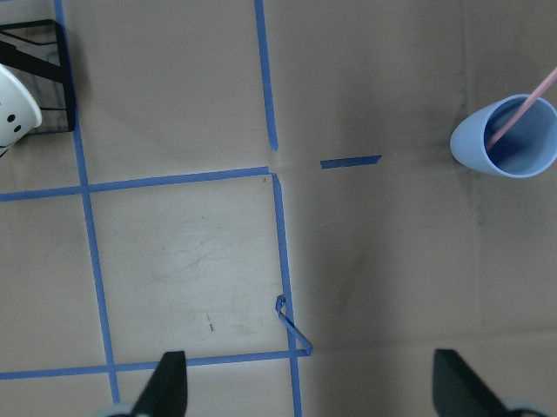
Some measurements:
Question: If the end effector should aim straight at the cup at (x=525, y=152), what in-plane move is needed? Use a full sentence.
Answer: To point right at the cup at (x=525, y=152), I need to shift 24.2 cm to the right and 9.0 cm up.

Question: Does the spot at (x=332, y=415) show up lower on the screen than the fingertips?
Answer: Yes.

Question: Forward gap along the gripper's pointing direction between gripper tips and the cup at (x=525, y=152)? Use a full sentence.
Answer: In the gripper's forward direction, the gap from the tips to the cup at (x=525, y=152) measures 26.8 cm.

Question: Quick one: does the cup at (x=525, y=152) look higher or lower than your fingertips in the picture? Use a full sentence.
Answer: In the picture, the cup at (x=525, y=152) appears higher than the fingertips.

